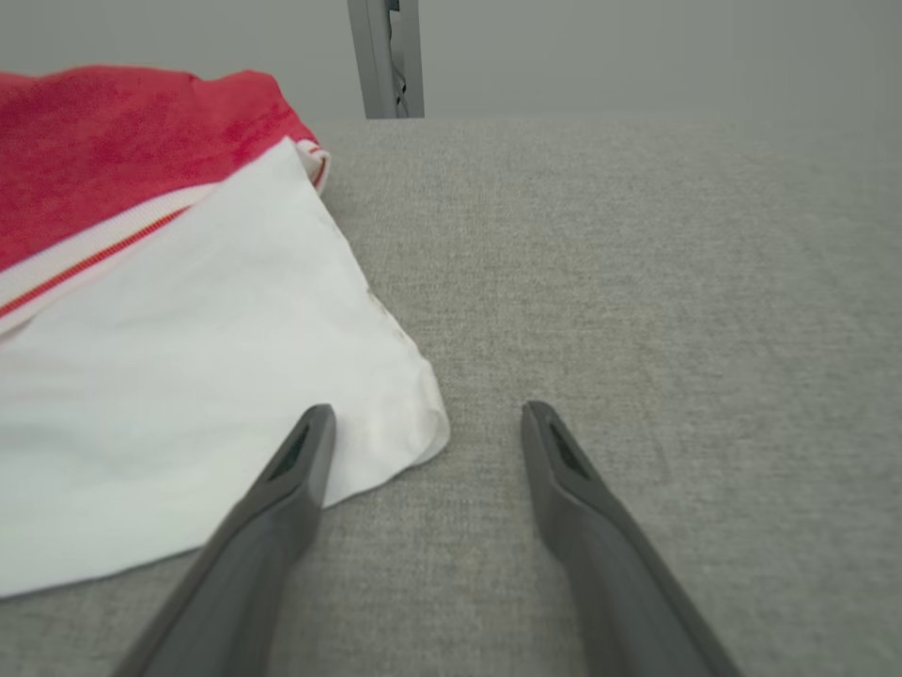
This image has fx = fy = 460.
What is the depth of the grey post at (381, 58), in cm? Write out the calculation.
True size ≈ 6.2 cm
Edges: (357, 60), (420, 57)
Size in pixels = sqrt((420 - 357)^2 + (60 - 57)^2) = 63 px
Distance = focal length * true size / size in pixels = 460 * 6.2 / 63 = 45.3 cm
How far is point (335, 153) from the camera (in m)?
0.201
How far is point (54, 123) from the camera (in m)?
0.123
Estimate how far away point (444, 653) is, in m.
0.077
